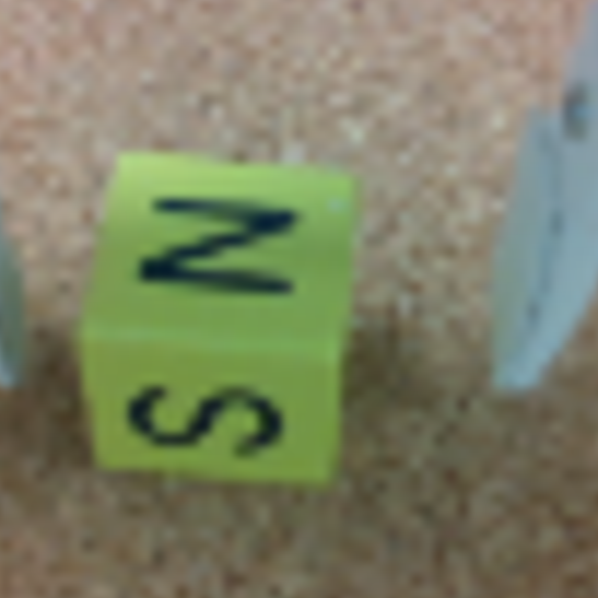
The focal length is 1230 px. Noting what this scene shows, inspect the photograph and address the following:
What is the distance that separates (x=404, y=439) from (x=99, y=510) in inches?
1.87

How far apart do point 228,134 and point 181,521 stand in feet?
0.267

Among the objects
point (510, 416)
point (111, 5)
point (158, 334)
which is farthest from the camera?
point (111, 5)

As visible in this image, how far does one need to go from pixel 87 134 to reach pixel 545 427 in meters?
0.100

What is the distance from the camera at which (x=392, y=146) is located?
9.07 inches

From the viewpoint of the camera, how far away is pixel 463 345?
0.661 feet

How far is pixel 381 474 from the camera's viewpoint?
0.609 ft

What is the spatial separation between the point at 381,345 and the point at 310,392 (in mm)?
39

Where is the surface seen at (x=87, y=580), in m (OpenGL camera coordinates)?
(-0.030, -0.040, -0.174)

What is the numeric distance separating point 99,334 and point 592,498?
7.8 cm

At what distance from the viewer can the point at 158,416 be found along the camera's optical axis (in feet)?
0.563

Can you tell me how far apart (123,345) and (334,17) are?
118 millimetres

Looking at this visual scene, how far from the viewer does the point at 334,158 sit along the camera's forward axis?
0.228 meters

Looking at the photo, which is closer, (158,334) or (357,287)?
(158,334)

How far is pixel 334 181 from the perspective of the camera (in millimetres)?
175

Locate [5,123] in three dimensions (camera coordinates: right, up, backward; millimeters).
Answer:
(-55, 33, -231)

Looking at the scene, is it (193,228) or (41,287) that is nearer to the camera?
(193,228)

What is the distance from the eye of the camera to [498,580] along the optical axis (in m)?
0.175

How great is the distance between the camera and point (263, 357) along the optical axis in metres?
0.159

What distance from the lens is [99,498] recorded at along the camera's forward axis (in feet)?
0.597

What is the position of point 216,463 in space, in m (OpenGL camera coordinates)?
(-0.012, -0.024, -0.180)

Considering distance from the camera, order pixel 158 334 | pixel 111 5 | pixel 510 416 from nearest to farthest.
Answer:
1. pixel 158 334
2. pixel 510 416
3. pixel 111 5

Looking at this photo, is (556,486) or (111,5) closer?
(556,486)
